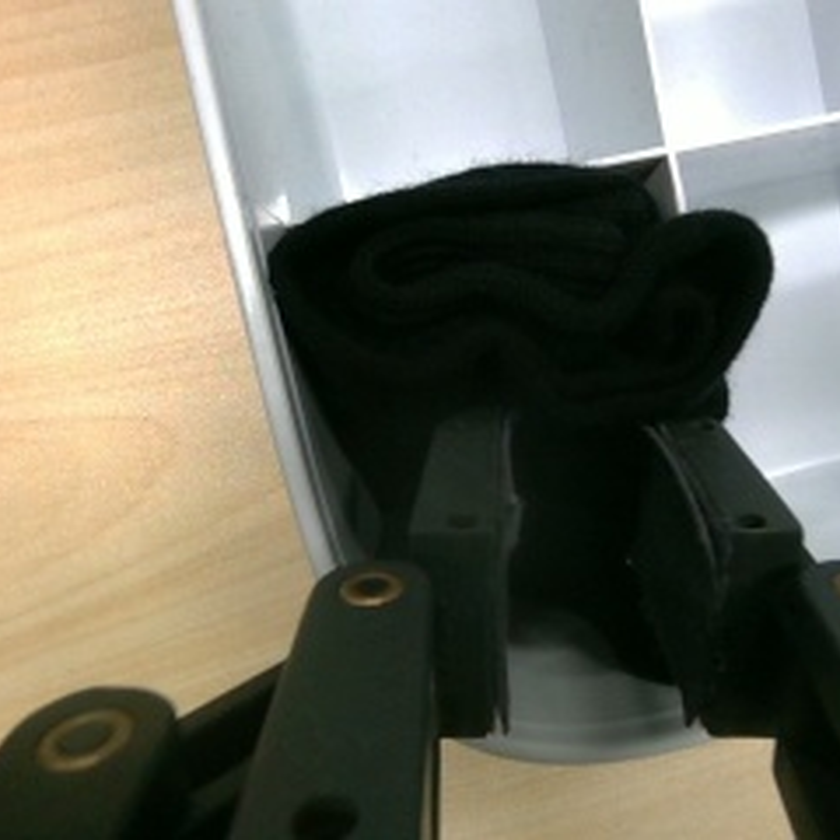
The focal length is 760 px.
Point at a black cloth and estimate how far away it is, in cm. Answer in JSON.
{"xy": [502, 288], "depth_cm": 10.1}
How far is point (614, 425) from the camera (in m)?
0.09
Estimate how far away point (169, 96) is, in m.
0.16
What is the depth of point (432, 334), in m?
0.10
